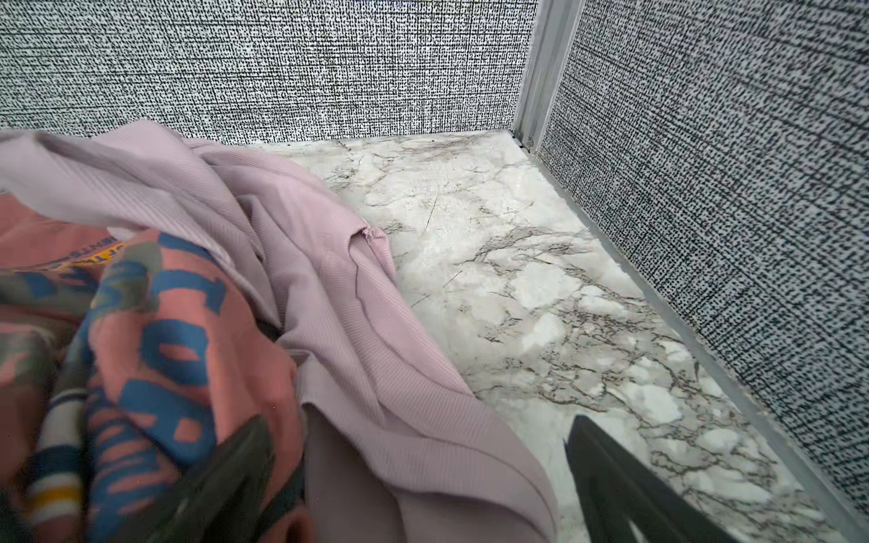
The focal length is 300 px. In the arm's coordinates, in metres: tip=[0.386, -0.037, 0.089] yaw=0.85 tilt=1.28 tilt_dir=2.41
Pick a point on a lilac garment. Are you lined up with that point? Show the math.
Lilac garment: at (279, 229)
Going straight down, the gripper lands at: (417, 471)
Gap right in the image ~ -0.090 m
Gap up in the image ~ 0.124 m
Image right, in the arm's axes = (cos(yaw), sin(yaw)) = (cos(0.85), sin(0.85)) = (0.660, 0.751)
Image up, in the arm's axes = (-sin(yaw), cos(yaw)) = (-0.751, 0.660)
Move = gap right * image right + gap up * image up = -0.090 * (0.660, 0.751) + 0.124 * (-0.751, 0.660) = (-0.153, 0.014) m
Goal = tip + move = (0.386, -0.037) + (-0.153, 0.014) = (0.233, -0.023) m
Distance to move = sqrt((-0.153)**2 + 0.014**2) = 0.154 m
Lined up (within 0.02 m)? 0.154 >= 0.02, so no
